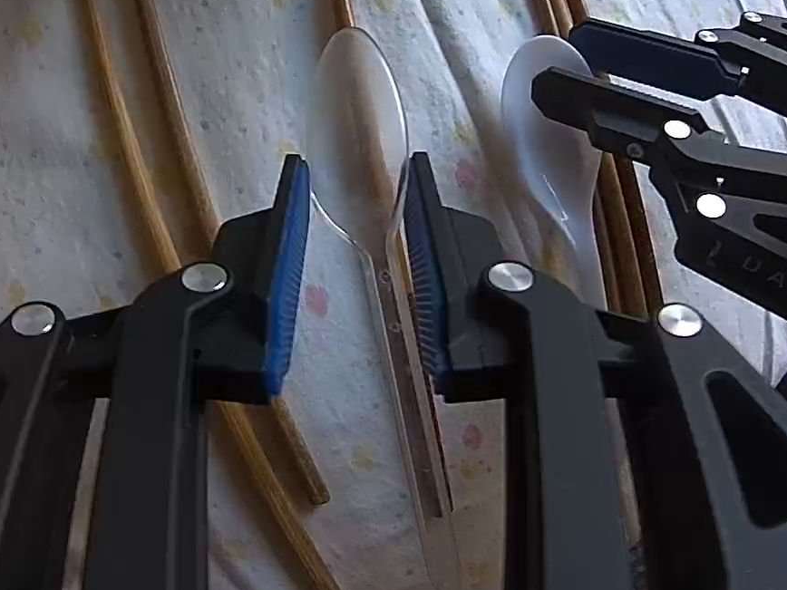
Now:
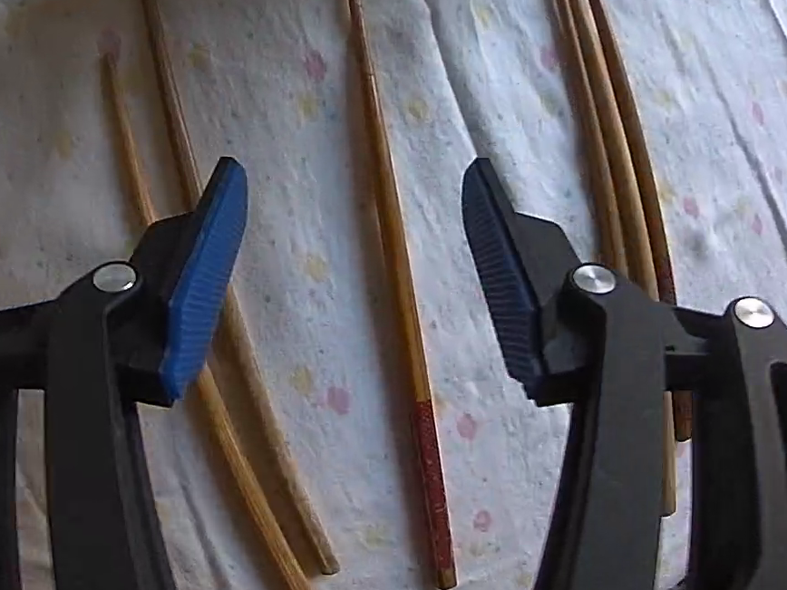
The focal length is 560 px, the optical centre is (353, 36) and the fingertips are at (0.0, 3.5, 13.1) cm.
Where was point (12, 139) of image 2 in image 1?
out of view
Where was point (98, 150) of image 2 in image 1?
[66, 38]
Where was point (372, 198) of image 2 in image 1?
[343, 85]
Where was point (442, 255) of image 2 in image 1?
[412, 144]
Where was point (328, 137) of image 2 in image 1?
[297, 25]
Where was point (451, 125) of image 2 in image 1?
[415, 18]
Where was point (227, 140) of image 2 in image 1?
[197, 28]
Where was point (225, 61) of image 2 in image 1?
out of view
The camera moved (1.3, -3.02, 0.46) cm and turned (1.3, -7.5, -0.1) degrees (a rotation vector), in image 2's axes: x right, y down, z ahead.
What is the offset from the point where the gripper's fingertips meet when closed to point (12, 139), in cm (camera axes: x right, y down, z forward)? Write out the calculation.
Match in image 1: out of view, so can't triangulate
Depth by eye ≈ 15.3 cm
Right of the camera ≈ -10.9 cm
Down from the camera ≈ 3.3 cm
From the fingertips = (right, down, depth) - fingertips = (-10.9, 3.3, 15.3) - (0.0, 3.5, 13.1) = (-10.9, -0.2, 2.2) cm
Would the fingertips close on that exact spot? no
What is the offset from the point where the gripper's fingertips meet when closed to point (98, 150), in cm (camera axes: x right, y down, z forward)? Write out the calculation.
Match in image 1: (66, 38)
Lens distortion: too large to triangulate
Depth by eye ≈ 15.6 cm
Right of the camera ≈ -7.8 cm
Down from the camera ≈ 3.5 cm
From the fingertips = (right, down, depth) - fingertips = (-7.8, 3.5, 15.6) - (0.0, 3.5, 13.1) = (-7.8, 0.0, 2.5) cm
Would the fingertips close on that exact spot? no
